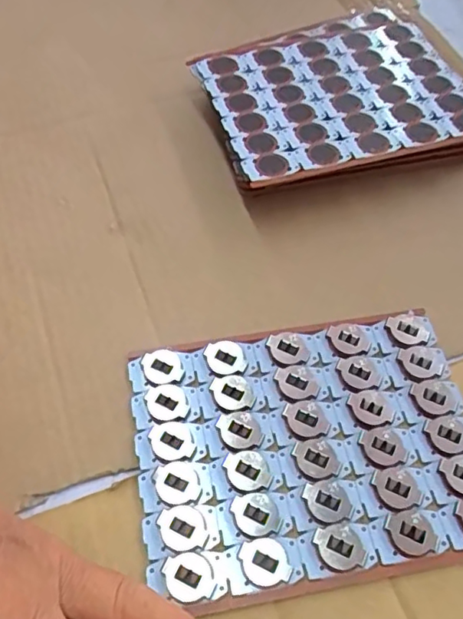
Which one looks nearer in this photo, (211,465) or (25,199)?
(211,465)

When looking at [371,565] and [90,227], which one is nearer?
[371,565]

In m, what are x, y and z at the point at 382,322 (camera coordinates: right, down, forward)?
(0.075, 0.007, 0.276)

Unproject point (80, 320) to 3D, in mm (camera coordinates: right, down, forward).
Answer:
(-75, 6, 278)

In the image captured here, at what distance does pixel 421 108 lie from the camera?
32.9cm

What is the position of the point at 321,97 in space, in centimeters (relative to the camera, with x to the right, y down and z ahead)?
(5.3, -12.4, 32.8)

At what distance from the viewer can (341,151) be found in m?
0.307

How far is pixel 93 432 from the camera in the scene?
0.812 ft

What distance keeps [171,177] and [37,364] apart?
13.8cm

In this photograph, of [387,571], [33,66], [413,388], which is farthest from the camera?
[33,66]

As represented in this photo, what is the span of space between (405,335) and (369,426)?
5.2 cm

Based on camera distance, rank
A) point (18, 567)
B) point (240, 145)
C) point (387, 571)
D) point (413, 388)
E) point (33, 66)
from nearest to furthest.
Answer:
point (18, 567)
point (387, 571)
point (413, 388)
point (240, 145)
point (33, 66)

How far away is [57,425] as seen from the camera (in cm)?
24.9

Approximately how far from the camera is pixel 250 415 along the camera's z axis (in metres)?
0.248

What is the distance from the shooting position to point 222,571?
0.214 metres

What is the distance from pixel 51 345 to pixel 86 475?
6.6 cm

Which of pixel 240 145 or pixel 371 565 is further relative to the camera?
pixel 240 145

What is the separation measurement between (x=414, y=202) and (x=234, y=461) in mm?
193

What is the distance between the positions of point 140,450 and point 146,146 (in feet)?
0.639

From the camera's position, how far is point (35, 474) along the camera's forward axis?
0.238m

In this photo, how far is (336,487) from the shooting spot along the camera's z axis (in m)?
0.231

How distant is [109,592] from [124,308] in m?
0.136

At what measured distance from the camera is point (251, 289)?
11.75 inches
